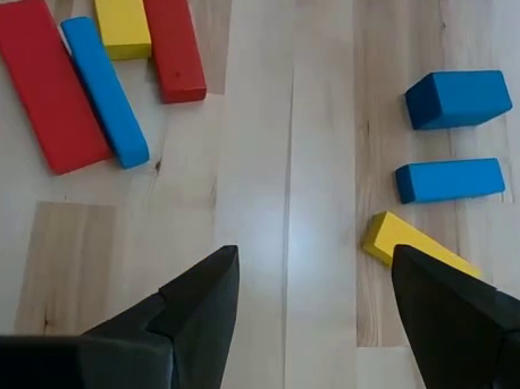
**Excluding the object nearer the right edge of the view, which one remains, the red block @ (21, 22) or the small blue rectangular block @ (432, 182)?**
the red block

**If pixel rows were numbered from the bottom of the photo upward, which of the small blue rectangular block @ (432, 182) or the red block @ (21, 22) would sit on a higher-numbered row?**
the red block

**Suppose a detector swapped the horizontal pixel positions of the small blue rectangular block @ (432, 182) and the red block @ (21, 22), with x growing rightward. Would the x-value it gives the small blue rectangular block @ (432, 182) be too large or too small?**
too small

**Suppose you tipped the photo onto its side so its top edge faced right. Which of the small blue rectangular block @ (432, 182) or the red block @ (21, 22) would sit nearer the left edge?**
the small blue rectangular block

